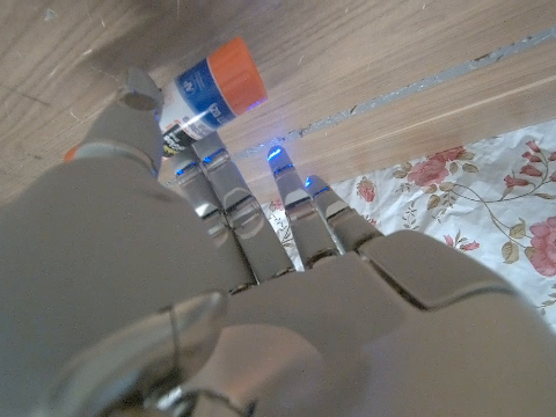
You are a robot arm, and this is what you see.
Measured in 3D, the distance from pixel (4, 24) to pixel (258, 231) is 6.3 inches.
Between pixel (381, 28) and pixel (516, 121), the one that lies farther from the camera is pixel (516, 121).
Pixel (477, 167) sits 17.0 inches from the camera.
Of pixel (255, 130) and pixel (4, 24), the one farther from the camera is pixel (255, 130).
Measured in 3D, the distance from pixel (381, 28) to pixel (255, 130) is 5.5 inches.
Pixel (258, 231) lies at roughly 4.6 inches from the camera.
